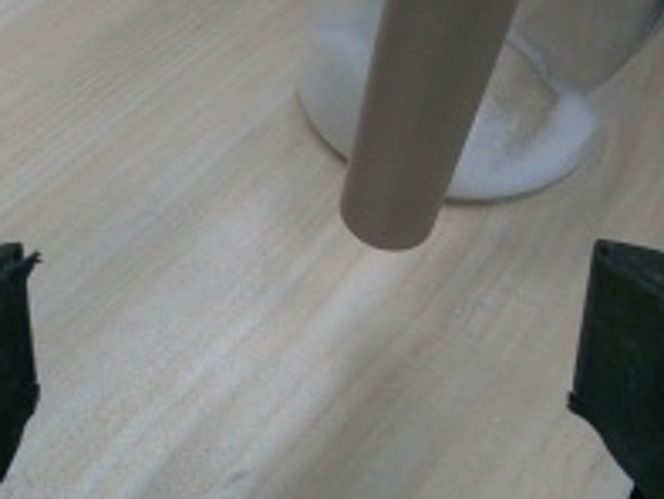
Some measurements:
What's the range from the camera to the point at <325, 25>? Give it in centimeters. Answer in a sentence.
The depth is 16.6 cm.
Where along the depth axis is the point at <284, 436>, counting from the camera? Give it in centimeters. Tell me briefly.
Maybe 14.2 cm.
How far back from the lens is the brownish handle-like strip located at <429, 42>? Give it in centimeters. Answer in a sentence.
It's roughly 10.8 cm from the lens.
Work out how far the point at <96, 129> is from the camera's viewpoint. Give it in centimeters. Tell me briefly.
Somewhere near 18.2 cm.
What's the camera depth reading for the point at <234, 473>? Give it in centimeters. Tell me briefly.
Approximately 13.6 cm.
